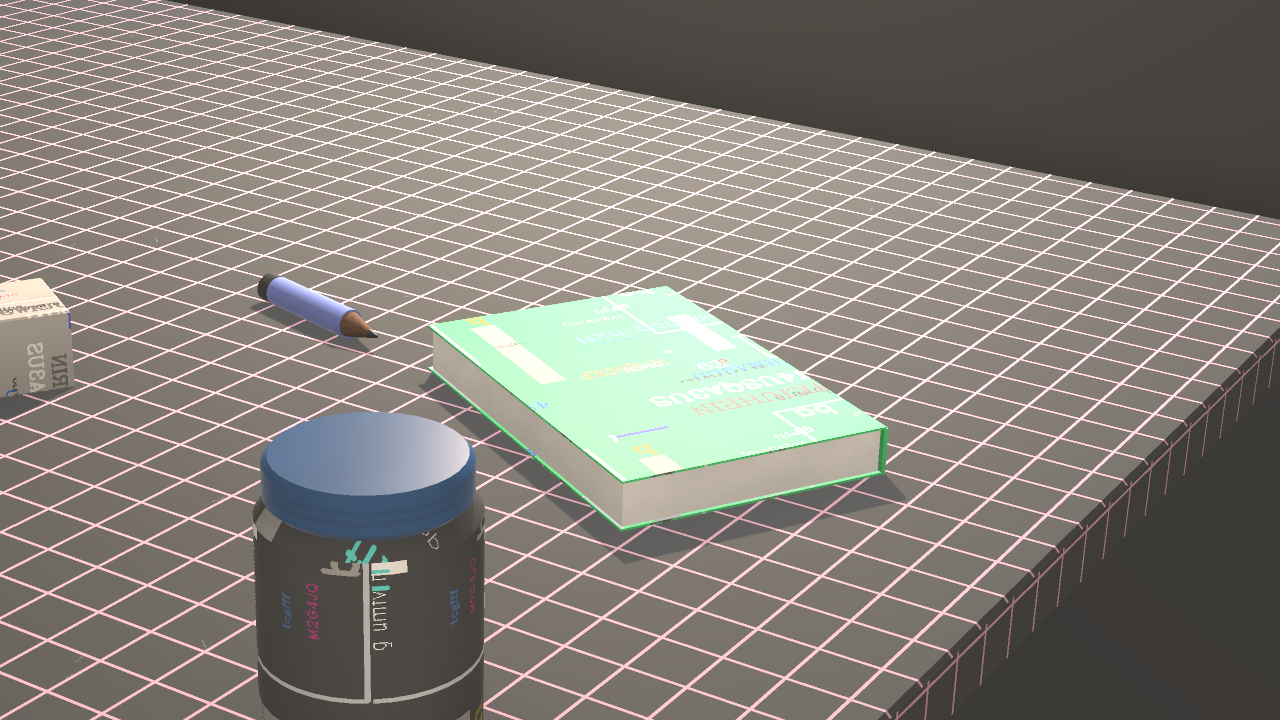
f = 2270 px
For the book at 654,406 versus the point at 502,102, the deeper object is the point at 502,102.
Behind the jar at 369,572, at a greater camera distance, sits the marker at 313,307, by 40 cm.
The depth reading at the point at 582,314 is 104 cm.
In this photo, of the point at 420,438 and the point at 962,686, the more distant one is the point at 962,686.
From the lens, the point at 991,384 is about 104 cm away.
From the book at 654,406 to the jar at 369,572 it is 29 cm.
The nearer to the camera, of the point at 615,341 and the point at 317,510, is the point at 317,510.
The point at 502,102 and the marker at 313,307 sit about 41 cm from each other.
